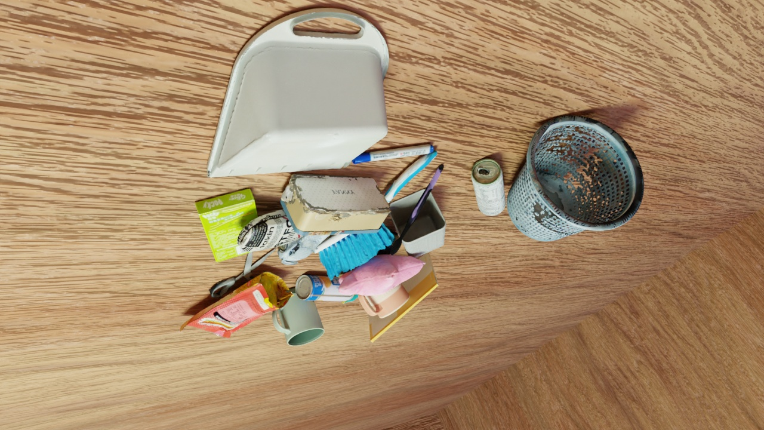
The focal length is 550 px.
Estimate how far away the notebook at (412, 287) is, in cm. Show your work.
Opposite edges: (433, 267), (370, 340)
Actual size parallel to the image plane ≈ 22.3 cm
Apparent size = √((433 - 370)² + (340 - 267)²) = 96 px
Distance from the camera = focal length · actual size / apparent size = 550 · 22.3 / 96 = 127.8 cm
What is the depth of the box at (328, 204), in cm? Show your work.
Opposite edges: (281, 205), (389, 205)
Actual size parallel to the image plane ≈ 17.6 cm
Apparent size = 389 - 281 = 108 px
Distance from the camera = focal length · actual size / apparent size = 550 · 17.6 / 108 = 89.6 cm
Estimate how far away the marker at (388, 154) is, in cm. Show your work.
Opposite edges: (351, 160), (434, 149)
Actual size parallel to the image plane ≈ 13.5 cm
Apparent size = √((434 - 351)² + (160 - 149)²) = 84 px
Distance from the camera = focal length · actual size / apparent size = 550 · 13.5 / 84 = 88.4 cm
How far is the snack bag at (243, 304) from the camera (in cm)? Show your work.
Opposite edges: (182, 328), (276, 275)
Actual size parallel to the image plane ≈ 21.5 cm
Apparent size = √((276 - 182)² + (328 - 275)²) = 108 px
Distance from the camera = focal length · actual size / apparent size = 550 · 21.5 / 108 = 109.5 cm
